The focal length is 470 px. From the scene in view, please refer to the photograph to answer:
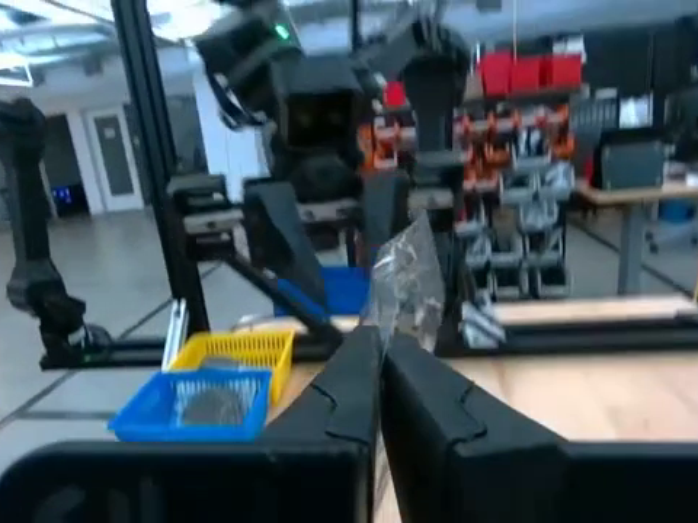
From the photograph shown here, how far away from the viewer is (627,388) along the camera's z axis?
0.537 metres

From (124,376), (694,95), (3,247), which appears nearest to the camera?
(124,376)

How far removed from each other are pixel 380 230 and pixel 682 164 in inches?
96.35

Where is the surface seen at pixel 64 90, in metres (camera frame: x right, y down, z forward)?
(-2.833, -1.701, 4.507)

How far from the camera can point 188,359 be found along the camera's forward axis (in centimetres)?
61.3

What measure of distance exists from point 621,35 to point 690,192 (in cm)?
249.7

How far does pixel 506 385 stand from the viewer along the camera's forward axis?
56.8 centimetres

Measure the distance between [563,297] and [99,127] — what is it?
14.857 feet

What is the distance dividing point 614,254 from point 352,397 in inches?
149.95

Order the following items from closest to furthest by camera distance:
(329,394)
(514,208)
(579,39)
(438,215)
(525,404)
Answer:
1. (329,394)
2. (438,215)
3. (525,404)
4. (514,208)
5. (579,39)

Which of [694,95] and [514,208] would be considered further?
[694,95]

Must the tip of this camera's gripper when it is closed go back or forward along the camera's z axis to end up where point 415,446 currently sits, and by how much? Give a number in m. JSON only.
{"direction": "back", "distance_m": 0.037}

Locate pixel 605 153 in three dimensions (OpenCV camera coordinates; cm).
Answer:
(103.9, -43.9, 194.1)

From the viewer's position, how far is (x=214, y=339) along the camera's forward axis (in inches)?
25.72

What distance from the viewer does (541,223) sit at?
2.085m

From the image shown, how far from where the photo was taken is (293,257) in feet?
0.840

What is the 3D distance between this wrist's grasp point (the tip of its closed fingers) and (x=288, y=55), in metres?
0.231

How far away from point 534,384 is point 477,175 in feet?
5.533

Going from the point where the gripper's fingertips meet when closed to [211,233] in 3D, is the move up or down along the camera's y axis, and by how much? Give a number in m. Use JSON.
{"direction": "up", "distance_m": 0.037}

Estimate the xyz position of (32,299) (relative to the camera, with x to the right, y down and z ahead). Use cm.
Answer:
(-47.3, 5.8, 67.2)

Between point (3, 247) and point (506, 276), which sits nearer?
point (506, 276)

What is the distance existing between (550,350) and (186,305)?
1.639ft

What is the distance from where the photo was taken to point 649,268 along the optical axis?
314.5 centimetres

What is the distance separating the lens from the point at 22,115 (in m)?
0.653

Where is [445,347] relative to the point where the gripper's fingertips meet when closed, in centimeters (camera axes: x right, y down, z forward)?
(12.6, 9.9, 53.7)

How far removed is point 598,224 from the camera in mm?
3779

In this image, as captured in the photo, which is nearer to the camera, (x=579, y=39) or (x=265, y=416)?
(x=265, y=416)
